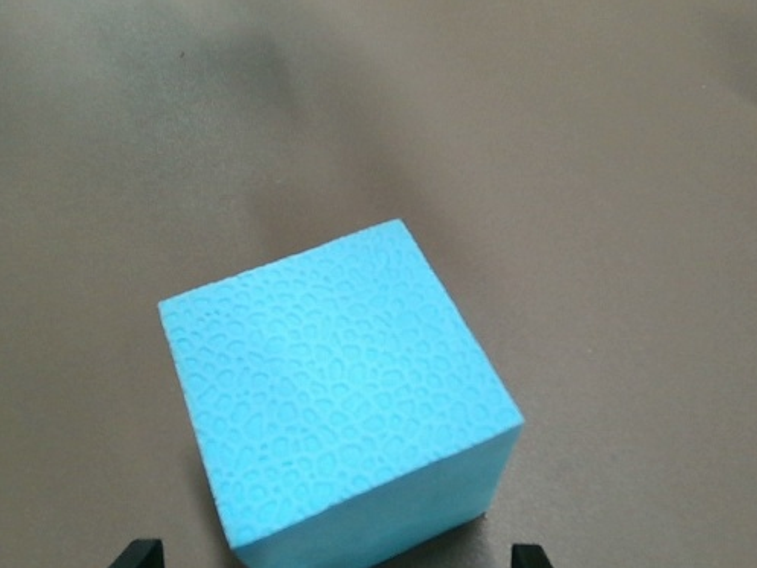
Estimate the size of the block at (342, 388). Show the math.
Physical span ≈ 8.0 cm
Endpoints: (295, 254), (400, 551)
Span in the image = √((400 − 295)² + (551 − 254)²) = 315 px
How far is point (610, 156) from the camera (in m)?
0.24
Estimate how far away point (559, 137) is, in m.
0.24
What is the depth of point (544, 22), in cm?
28.8
